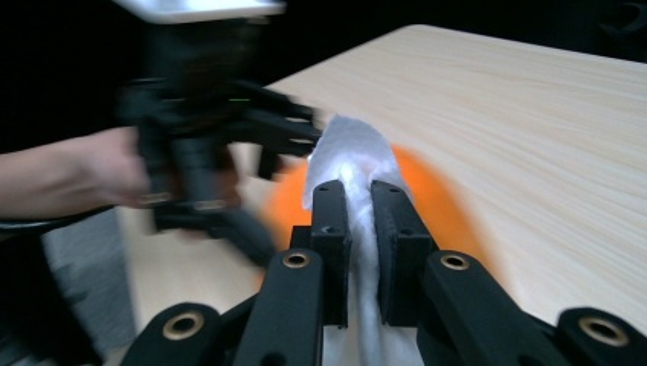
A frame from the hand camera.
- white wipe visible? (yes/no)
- Yes.
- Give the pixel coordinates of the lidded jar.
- Lidded jar not visible.
